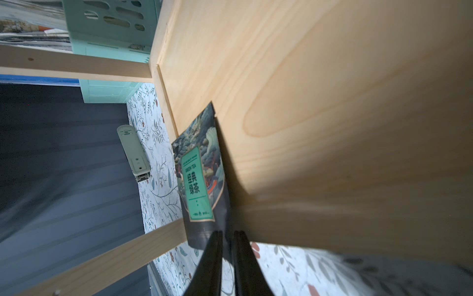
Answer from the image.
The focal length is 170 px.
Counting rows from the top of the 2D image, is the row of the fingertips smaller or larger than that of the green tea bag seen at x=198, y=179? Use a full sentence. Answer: The row number is larger for the fingertips.
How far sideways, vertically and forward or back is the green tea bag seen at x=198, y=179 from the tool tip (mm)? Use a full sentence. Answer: Relative to the jaws and in their own frame, the green tea bag is 23mm to the left, 16mm up and 31mm forward.
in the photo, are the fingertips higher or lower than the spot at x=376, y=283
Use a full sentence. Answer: In the photo, the fingertips appear higher than the spot at x=376, y=283.
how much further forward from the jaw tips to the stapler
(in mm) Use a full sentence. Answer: In the pointing direction, the distance still to close between the jaws and the stapler is 251mm.
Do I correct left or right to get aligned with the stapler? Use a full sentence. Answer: The stapler lies to the gripper's left.
